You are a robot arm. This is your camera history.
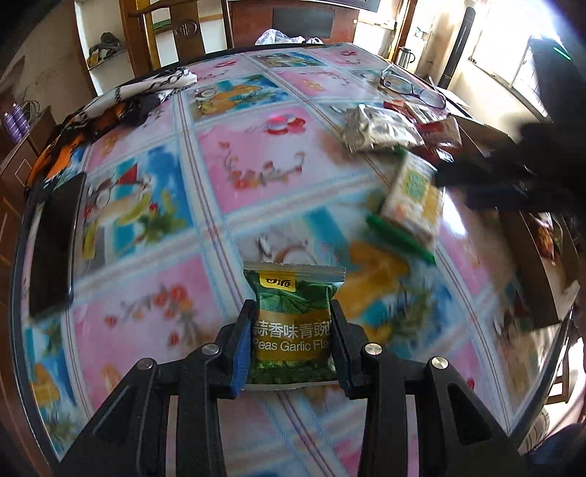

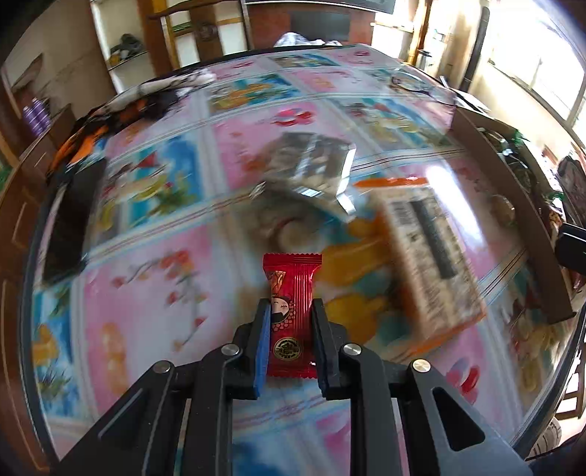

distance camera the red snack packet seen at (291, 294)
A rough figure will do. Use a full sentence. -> The range from the camera to the red snack packet seen at (291, 294) is 12 cm.
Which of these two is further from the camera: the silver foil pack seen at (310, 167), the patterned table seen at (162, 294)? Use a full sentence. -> Given the silver foil pack seen at (310, 167) and the patterned table seen at (162, 294), the farther one from the lens is the silver foil pack.
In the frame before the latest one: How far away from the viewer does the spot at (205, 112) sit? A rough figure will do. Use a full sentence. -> The spot at (205, 112) lies at roughly 22 cm from the camera.
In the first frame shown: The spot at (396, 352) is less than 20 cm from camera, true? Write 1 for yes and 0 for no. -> 1
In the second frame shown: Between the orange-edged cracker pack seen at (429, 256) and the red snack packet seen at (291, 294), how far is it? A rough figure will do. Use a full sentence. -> The red snack packet seen at (291, 294) and the orange-edged cracker pack seen at (429, 256) are 9 cm apart.
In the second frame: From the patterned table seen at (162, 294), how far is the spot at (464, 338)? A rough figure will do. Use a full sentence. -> The vector from the patterned table seen at (162, 294) to the spot at (464, 338) has a length of 21 cm.
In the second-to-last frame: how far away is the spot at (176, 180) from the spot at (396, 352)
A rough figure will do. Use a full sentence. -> The real-world distance between the spot at (396, 352) and the spot at (176, 180) is approximately 21 cm.
